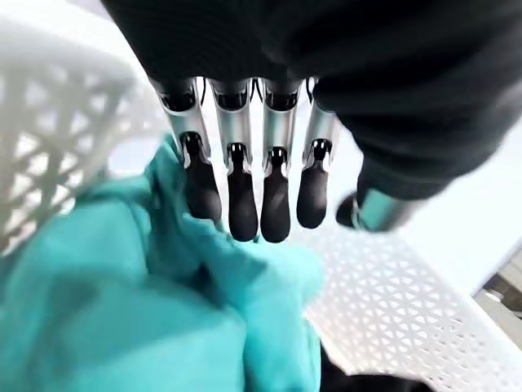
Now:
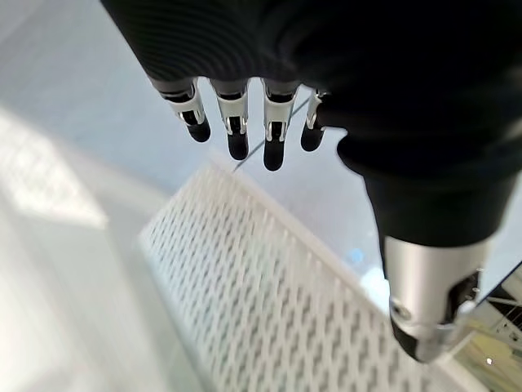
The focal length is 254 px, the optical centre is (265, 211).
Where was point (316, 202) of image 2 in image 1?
hidden
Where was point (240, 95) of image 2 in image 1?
on the gripper
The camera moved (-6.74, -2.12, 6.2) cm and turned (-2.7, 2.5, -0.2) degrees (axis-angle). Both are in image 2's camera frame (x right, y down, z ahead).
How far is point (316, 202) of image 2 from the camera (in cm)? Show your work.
In image 1: hidden, so can't triangulate
Depth ≈ 67.8 cm
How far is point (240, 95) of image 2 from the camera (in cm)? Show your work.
In image 1: it moves with the camera, so can't triangulate
Depth ≈ 12.2 cm
